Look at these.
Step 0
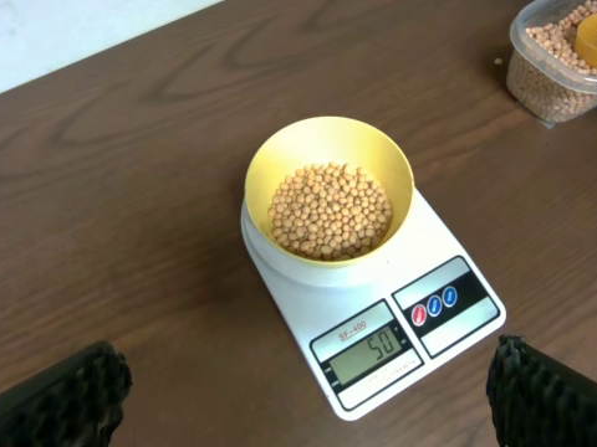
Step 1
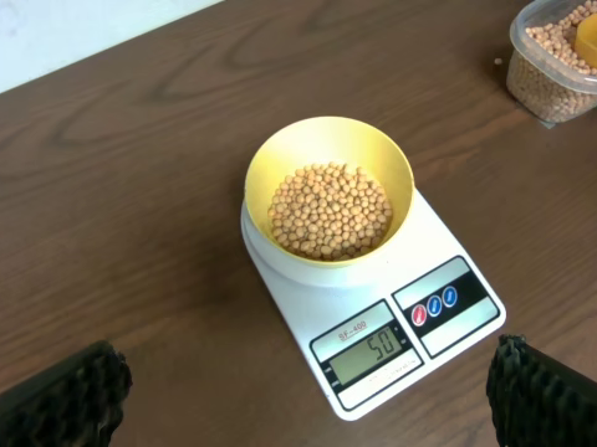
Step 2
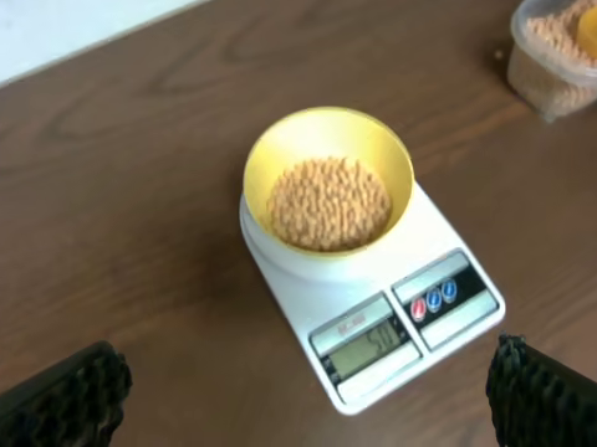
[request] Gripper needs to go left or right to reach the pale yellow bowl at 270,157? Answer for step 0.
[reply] left
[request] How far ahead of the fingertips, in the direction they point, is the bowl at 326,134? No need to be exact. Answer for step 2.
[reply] 25 cm
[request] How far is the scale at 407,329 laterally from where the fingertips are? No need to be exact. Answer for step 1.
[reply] right 7 cm
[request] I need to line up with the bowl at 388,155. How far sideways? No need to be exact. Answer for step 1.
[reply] right 6 cm
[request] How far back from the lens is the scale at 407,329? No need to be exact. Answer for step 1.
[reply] 31 cm
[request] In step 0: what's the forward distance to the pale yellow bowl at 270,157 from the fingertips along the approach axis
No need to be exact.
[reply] 23 cm
